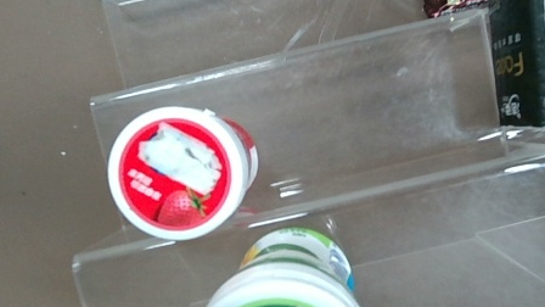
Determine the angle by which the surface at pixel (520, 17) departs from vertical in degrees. Roughly 8°.
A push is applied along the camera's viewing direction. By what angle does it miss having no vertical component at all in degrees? Roughly 85°.
